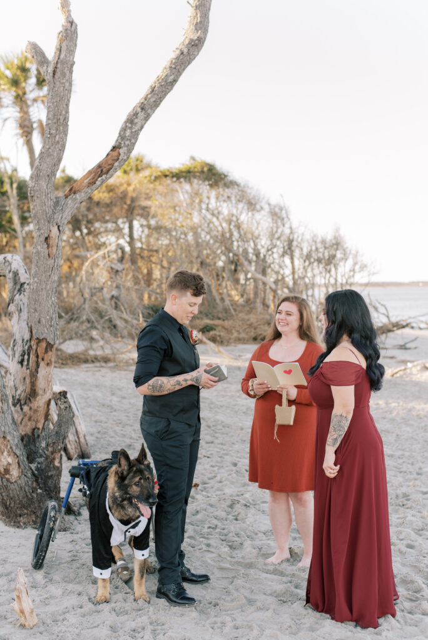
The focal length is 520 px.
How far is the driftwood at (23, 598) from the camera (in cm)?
301.2
